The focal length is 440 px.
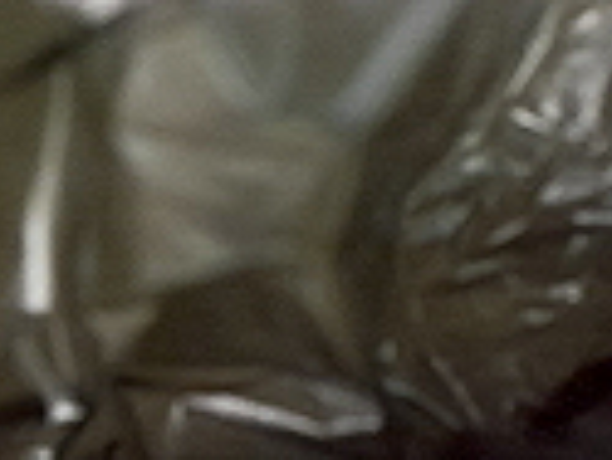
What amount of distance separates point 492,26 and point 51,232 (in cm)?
13.8

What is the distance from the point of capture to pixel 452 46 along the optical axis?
0.13 metres

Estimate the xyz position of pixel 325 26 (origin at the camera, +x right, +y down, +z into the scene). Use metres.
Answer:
(0.005, -0.056, 0.123)

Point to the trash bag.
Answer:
(604, 183)

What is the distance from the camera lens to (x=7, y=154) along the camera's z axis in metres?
0.11

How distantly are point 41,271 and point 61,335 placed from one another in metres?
0.02

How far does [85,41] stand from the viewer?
0.11 metres

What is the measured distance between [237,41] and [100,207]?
0.06 m

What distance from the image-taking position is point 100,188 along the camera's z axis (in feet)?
0.38

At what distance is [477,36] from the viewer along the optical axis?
5.27 inches

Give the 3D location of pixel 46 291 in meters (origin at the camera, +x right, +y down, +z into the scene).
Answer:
(-0.066, 0.016, 0.116)

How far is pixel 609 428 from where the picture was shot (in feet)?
0.45

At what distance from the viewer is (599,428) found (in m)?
0.14

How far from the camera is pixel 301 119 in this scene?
0.410 ft

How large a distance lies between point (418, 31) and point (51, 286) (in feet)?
0.40
